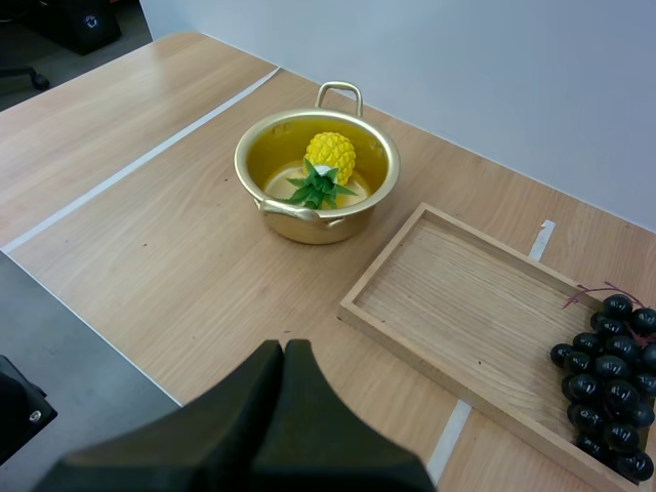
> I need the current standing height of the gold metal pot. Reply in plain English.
Its top is 90 mm up.
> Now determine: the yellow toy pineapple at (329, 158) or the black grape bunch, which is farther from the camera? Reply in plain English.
Looks like the yellow toy pineapple.
